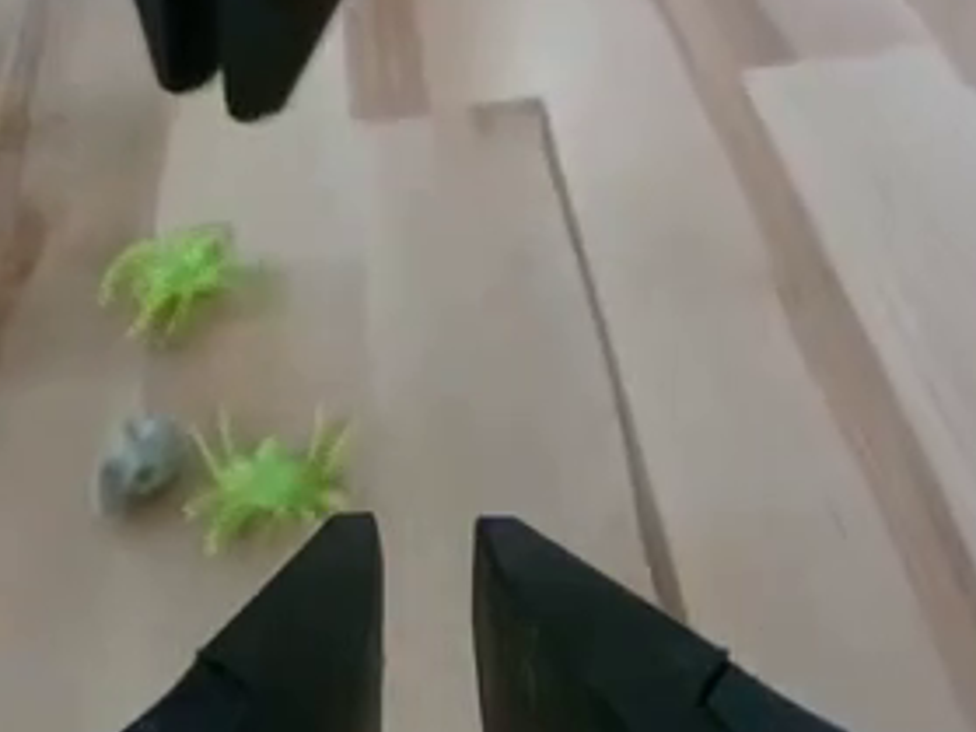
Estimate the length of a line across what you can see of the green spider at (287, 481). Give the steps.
True span ≈ 2.2 cm
Edges: (210, 485), (339, 480)
Span in pixels = sqrt((339 - 210)^2 + (485 - 480)^2) = 129 px
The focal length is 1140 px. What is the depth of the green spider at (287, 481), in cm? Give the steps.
Depth = focal length * true span / span in pixels = 1140 * 2.2 / 129 = 19.4 cm
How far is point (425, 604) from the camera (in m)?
0.176
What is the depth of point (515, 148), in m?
0.246
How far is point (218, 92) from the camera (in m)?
0.276
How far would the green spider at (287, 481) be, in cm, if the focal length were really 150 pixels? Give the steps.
Depth = focal length * true span / span in pixels = 150 * 2.2 / 129 = 2.6 cm
